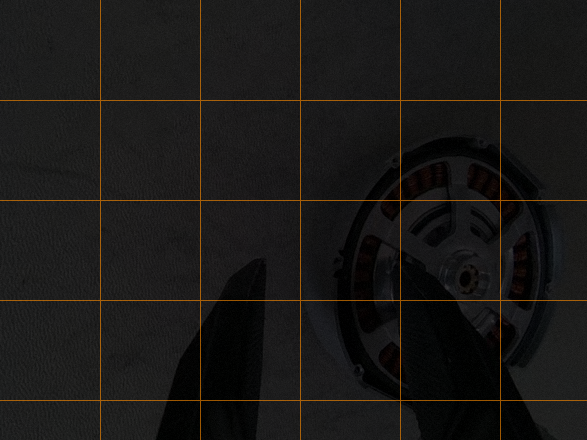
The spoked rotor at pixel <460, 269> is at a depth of 4.3 inches.
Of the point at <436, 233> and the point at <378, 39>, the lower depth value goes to the point at <436, 233>.
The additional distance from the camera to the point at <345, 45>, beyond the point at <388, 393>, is 1.1 inches.
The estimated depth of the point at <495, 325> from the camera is 4.8 inches.
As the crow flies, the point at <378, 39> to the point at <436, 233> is 3.2 inches.
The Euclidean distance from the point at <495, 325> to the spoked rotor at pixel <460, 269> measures 1.2 inches.
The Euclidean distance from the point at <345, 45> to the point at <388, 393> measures 4.9 inches.
